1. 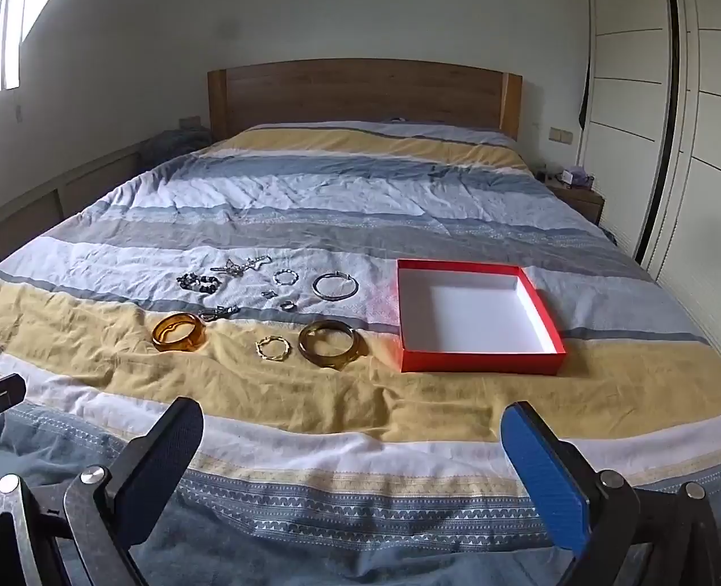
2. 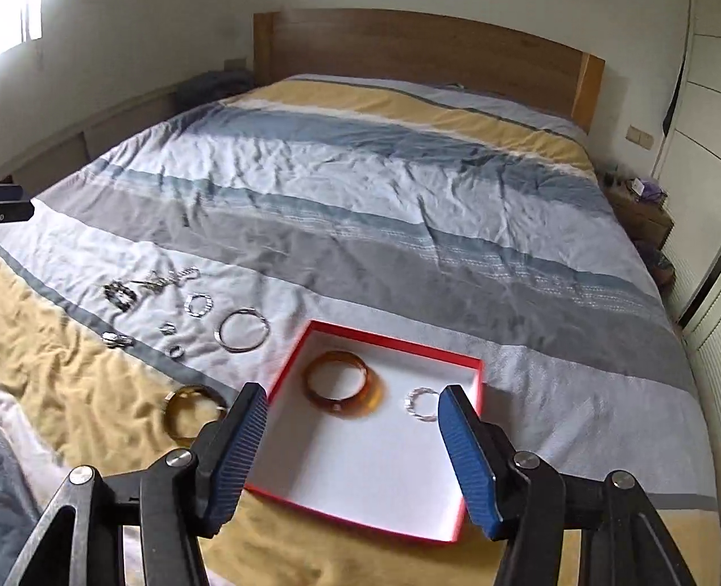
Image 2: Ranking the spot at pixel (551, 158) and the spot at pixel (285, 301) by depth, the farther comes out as the spot at pixel (551, 158).
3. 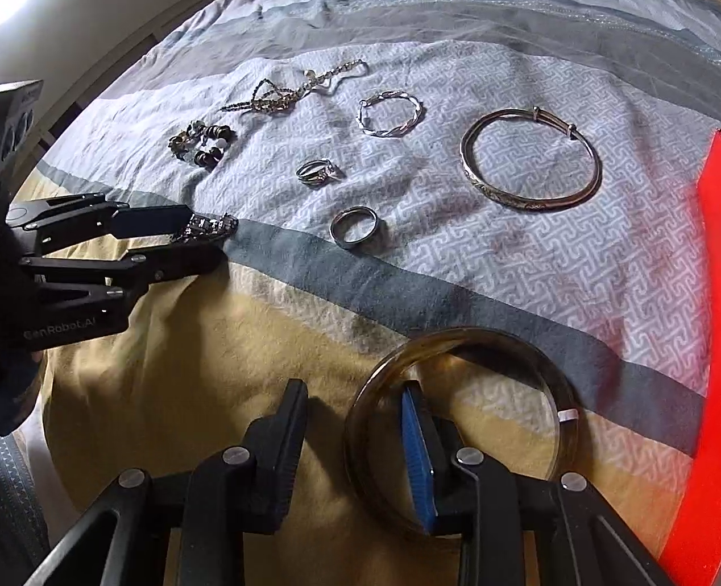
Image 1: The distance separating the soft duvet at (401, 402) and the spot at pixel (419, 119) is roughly 1.84 m.
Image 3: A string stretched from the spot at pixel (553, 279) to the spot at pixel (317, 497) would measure 0.11 m.
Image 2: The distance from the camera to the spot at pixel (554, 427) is 0.34 m.
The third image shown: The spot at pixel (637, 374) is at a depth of 0.09 m.
